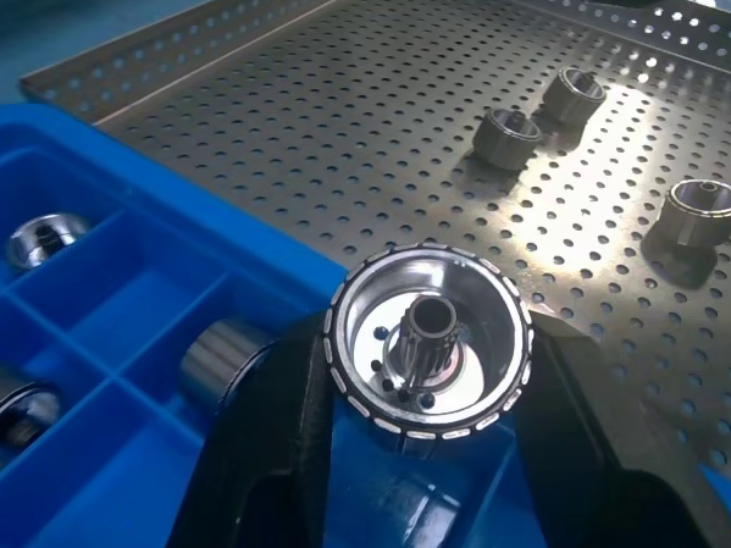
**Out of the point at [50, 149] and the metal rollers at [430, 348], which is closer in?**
Closer: the metal rollers at [430, 348]

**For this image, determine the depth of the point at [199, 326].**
I'd estimate 16.9 cm.

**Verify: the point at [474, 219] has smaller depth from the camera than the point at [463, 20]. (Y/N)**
Y.

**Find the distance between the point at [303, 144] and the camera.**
29.6 cm or so.

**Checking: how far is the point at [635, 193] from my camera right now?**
Somewhere near 29.2 cm.

